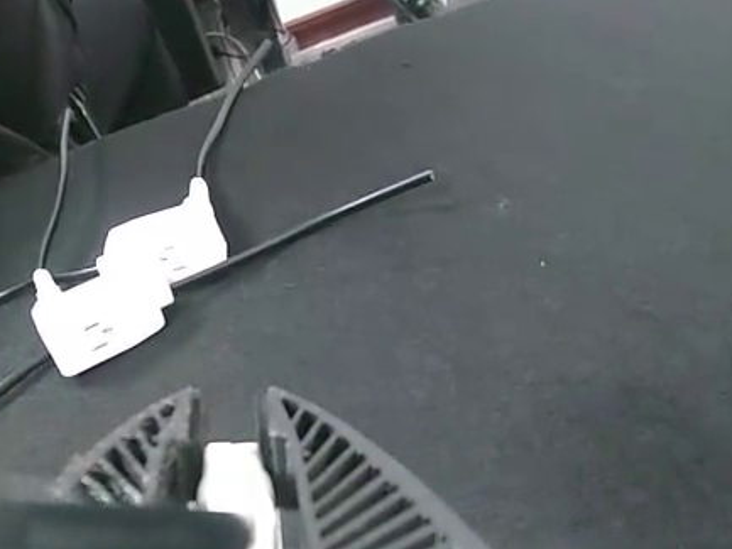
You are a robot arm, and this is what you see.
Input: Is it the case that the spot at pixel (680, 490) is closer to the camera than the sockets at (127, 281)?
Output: yes
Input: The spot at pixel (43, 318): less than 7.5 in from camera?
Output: no
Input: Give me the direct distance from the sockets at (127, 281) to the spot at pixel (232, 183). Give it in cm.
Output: A string stretched from the sockets at (127, 281) to the spot at pixel (232, 183) would measure 8.8 cm.
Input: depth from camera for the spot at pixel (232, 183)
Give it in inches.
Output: The camera sees the spot at pixel (232, 183) at a depth of 14.9 in.
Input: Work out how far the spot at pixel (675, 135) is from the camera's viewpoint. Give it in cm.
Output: Measured from the camera, the spot at pixel (675, 135) is 33.2 cm away.
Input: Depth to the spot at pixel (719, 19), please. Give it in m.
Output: The spot at pixel (719, 19) appears at a camera distance of 0.375 m.
